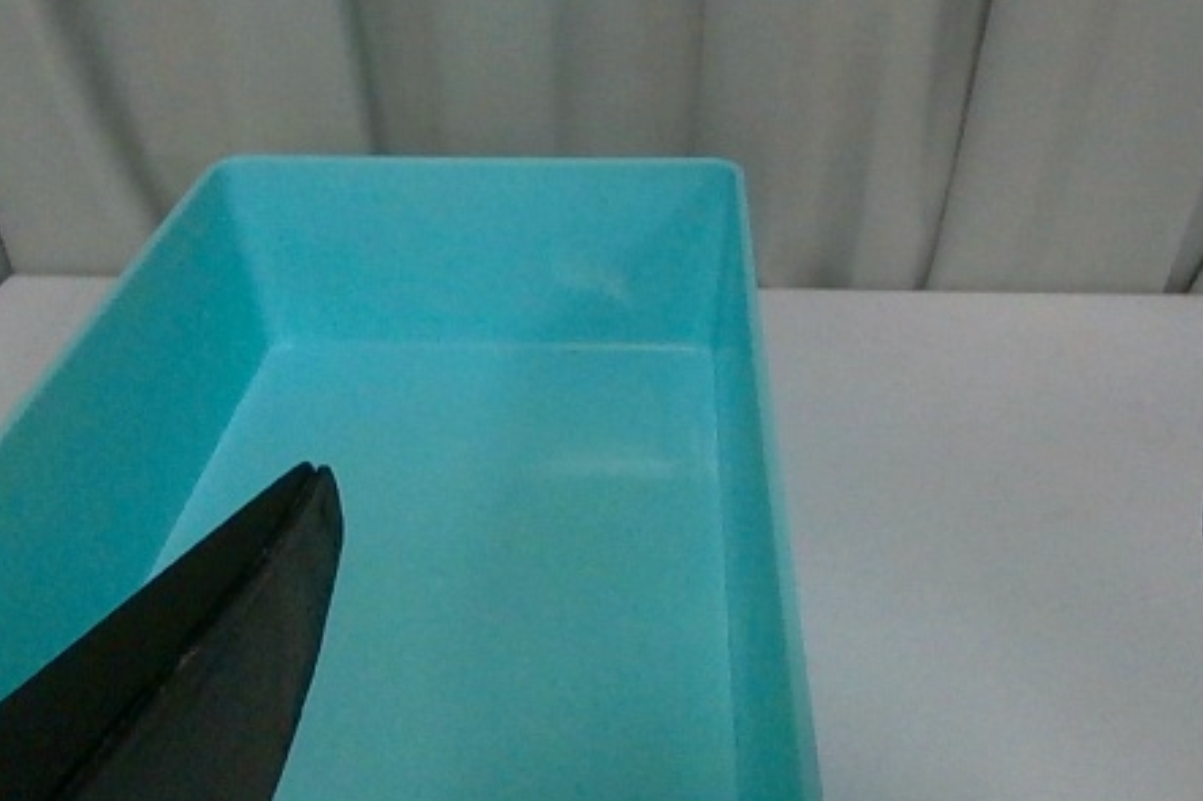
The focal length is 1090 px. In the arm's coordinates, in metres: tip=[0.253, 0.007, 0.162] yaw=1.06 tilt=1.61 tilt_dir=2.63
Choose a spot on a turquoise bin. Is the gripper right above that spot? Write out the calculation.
Turquoise bin: pixel (490, 498)
Spot straight below the gripper: below the picture
Error right in the picture ≈ -0.072 m
Error up in the picture ≈ 0.267 m
Picture right, in the arm's axes = (cos(yaw), sin(yaw)) = (cos(1.06), sin(1.06)) = (0.489, 0.872)
Picture up, in the arm's axes = (-sin(yaw), cos(yaw)) = (-0.872, 0.489)
Move = error right * picture right + error up * picture up = -0.072 * (0.489, 0.872) + 0.267 * (-0.872, 0.489) = (-0.268, 0.068) m
Target = tip + move = (0.253, 0.007) + (-0.268, 0.068) = (-0.015, 0.075) m
Length of the move = sqrt((-0.268)^2 + 0.068^2) = 0.276 m
Lined up (within 0.02 m)? 0.276 >= 0.02, so no
